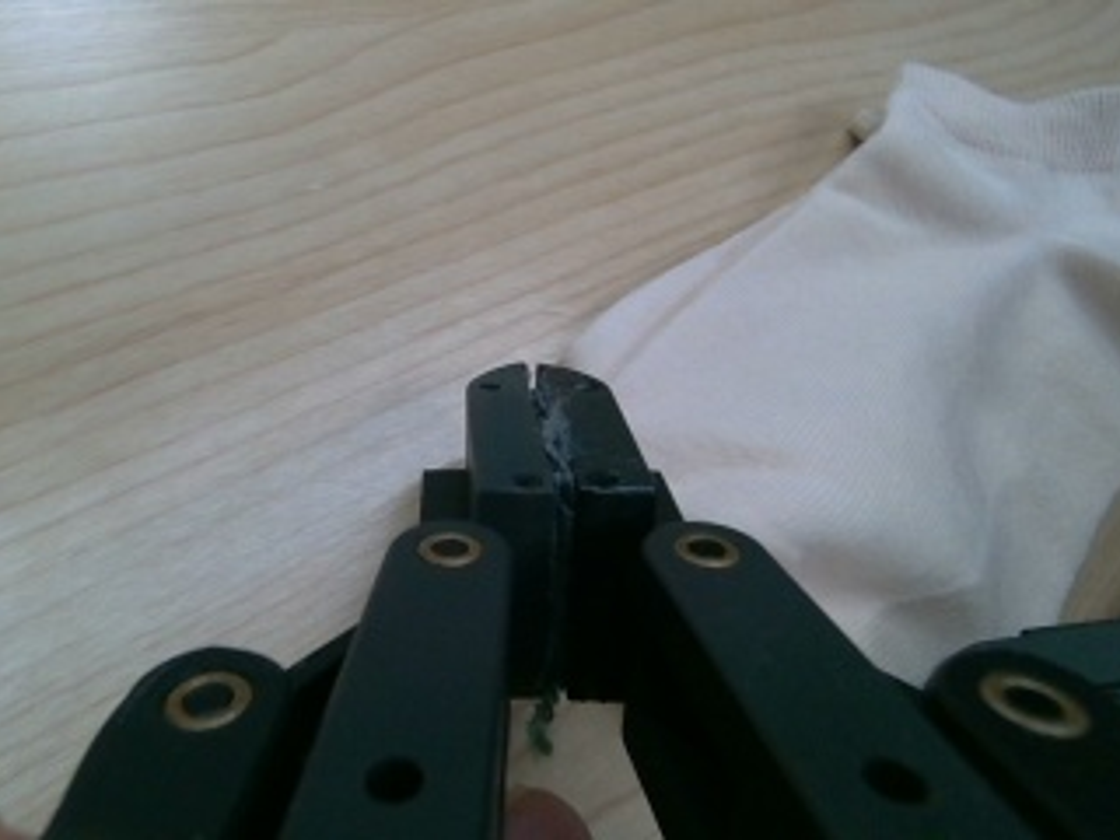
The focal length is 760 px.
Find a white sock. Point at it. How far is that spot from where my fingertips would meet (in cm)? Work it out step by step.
Where the fingertips would meet: pixel (520, 470), depth ≈ 11.4 cm
White sock: pixel (901, 376), depth ≈ 12.8 cm
Forward = object depth - fingertip depth = 12.8 - 11.4 = 1.4 cm
Right of the fingertips ≈ 6.6 cm
Down from the fingertips ≈ -1.5 cm
Straight-line distance = sqrt(forward^2 + right^2 + down^2) = sqrt(1.4^2 + 6.6^2 + (-1.5)^2) = 6.9 cm
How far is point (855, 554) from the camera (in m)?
0.103
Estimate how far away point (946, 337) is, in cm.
13.9
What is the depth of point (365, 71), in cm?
14.4
